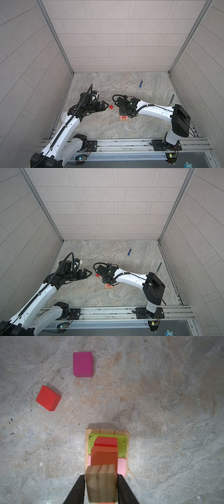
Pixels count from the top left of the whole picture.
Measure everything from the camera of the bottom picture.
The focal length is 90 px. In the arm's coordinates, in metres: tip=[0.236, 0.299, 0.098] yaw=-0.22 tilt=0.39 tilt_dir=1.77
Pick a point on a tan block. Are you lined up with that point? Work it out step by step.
Tan block: pixel (100, 482)
Going straight down, the gripper lands at: (99, 480)
Offset right in the image ≈ 0.002 m
Offset up in the image ≈ 0.003 m
Image right, in the arm's axes = (cos(yaw), sin(yaw)) = (cos(-0.22), sin(-0.22)) = (0.976, -0.218)
Image up, in the arm's axes = (-sin(yaw), cos(yaw)) = (0.218, 0.976)
Move = offset right × image right + offset up × image up = 0.002 × (0.976, -0.218) + 0.003 × (0.218, 0.976) = (0.003, 0.002) m
Target = tip + move = (0.236, 0.299) + (0.003, 0.002) = (0.239, 0.301) m
Distance to move = √(0.003² + 0.002²) = 0.004 m
Lined up (within 0.02 m)? 0.004 < 0.02, so yes
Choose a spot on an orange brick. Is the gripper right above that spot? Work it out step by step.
Orange brick: pixel (104, 455)
Going straight down, the gripper lands at: (99, 480)
Offset right in the image ≈ 0.003 m
Offset up in the image ≈ 0.021 m
Image right, in the arm's axes = (cos(yaw), sin(yaw)) = (cos(-0.22), sin(-0.22)) = (0.976, -0.218)
Image up, in the arm's axes = (-sin(yaw), cos(yaw)) = (0.218, 0.976)
Move = offset right × image right + offset up × image up = 0.003 × (0.976, -0.218) + 0.021 × (0.218, 0.976) = (0.008, 0.020) m
Target = tip + move = (0.236, 0.299) + (0.008, 0.020) = (0.244, 0.319) m
Distance to move = √(0.008² + 0.020²) = 0.022 m
Lined up (within 0.02 m)? 0.022 ≥ 0.02, so no
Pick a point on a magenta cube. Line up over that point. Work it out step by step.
Magenta cube: pixel (82, 364)
Going straight down, the gripper lands at: (99, 480)
Offset right in the image ≈ -0.037 m
Offset up in the image ≈ 0.135 m
Image right, in the arm's axes = (cos(yaw), sin(yaw)) = (cos(-0.22), sin(-0.22)) = (0.976, -0.218)
Image up, in the arm's axes = (-sin(yaw), cos(yaw)) = (0.218, 0.976)
Move = offset right × image right + offset up × image up = -0.037 × (0.976, -0.218) + 0.135 × (0.218, 0.976) = (-0.007, 0.140) m
Target = tip + move = (0.236, 0.299) + (-0.007, 0.140) = (0.229, 0.439) m
Distance to move = √((-0.007)² + 0.140²) = 0.140 m
Lined up before the move (within 0.02 m)? 0.140 ≥ 0.02, so no
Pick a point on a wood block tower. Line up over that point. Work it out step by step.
Wood block tower: pixel (122, 447)
Going straight down, the gripper lands at: (99, 480)
Offset right in the image ≈ 0.026 m
Offset up in the image ≈ 0.016 m
Image right, in the arm's axes = (cos(yaw), sin(yaw)) = (cos(-0.22), sin(-0.22)) = (0.976, -0.218)
Image up, in the arm's axes = (-sin(yaw), cos(yaw)) = (0.218, 0.976)
Move = offset right × image right + offset up × image up = 0.026 × (0.976, -0.218) + 0.016 × (0.218, 0.976) = (0.029, 0.010) m
Target = tip + move = (0.236, 0.299) + (0.029, 0.010) = (0.265, 0.309) m
Distance to move = √(0.029² + 0.010²) = 0.031 m
Lined up before the move (within 0.02 m)? 0.031 ≥ 0.02, so no
